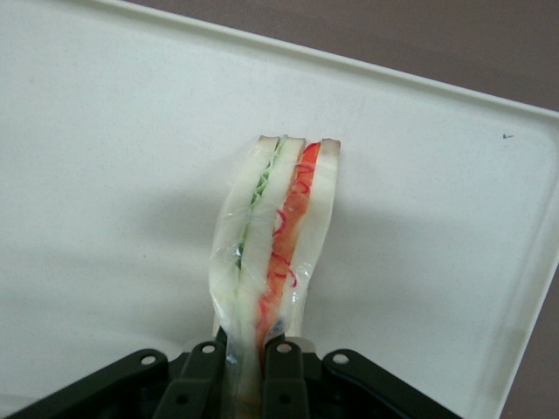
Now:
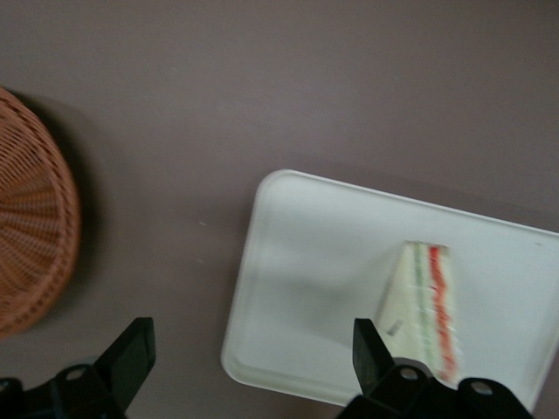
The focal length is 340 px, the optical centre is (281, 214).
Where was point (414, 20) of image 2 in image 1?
out of view
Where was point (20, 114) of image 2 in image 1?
out of view
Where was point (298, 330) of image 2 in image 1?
[70, 321]
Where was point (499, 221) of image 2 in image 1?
[432, 92]
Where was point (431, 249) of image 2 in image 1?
[307, 149]
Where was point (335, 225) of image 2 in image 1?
[115, 107]
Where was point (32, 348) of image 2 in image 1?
out of view
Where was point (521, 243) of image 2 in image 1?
[473, 137]
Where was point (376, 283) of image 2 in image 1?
[211, 223]
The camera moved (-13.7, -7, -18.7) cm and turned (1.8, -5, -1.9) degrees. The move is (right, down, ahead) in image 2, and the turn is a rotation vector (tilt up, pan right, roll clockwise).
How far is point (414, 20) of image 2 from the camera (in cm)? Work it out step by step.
Match in image 1: out of view, so can't triangulate
Depth ≈ 35.2 cm
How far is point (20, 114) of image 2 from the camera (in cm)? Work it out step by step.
Match in image 1: out of view, so can't triangulate
Depth ≈ 33.0 cm
